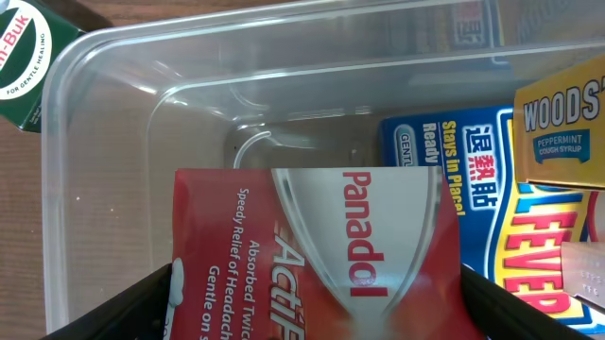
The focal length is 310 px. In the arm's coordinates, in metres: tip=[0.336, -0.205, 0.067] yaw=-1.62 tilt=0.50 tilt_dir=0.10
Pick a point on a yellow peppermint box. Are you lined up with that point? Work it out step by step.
Yellow peppermint box: at (560, 105)
Spot straight below the gripper: (302, 279)
Gap right in the image ≈ 0.087 m
Gap up in the image ≈ 0.057 m
Image right, in the arm's axes = (cos(yaw), sin(yaw)) = (cos(-1.62), sin(-1.62)) = (-0.049, -0.999)
Image up, in the arm's axes = (-sin(yaw), cos(yaw)) = (0.999, -0.049)
Move = gap right · image right + gap up · image up = 0.087 · (-0.049, -0.999) + 0.057 · (0.999, -0.049) = (0.053, -0.090) m
Goal = tip + move = (0.336, -0.205) + (0.053, -0.090) = (0.389, -0.295) m
Length of the move = √(0.053² + (-0.090)²) = 0.104 m
Lined up (within 0.02 m)? 0.104 ≥ 0.02, so no
